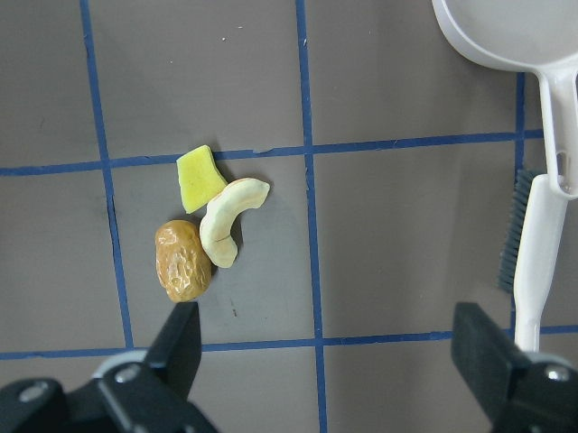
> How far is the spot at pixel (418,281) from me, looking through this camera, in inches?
19.5 in from the camera.
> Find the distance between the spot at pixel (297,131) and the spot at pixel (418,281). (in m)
Roughly 0.228 m in a straight line.
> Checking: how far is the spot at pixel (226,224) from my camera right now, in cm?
The camera is 47.3 cm from the spot at pixel (226,224).
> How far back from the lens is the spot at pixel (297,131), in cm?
Estimated at 49.0 cm.
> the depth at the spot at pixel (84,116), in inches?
19.6 in.
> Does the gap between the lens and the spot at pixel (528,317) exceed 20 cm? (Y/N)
Y
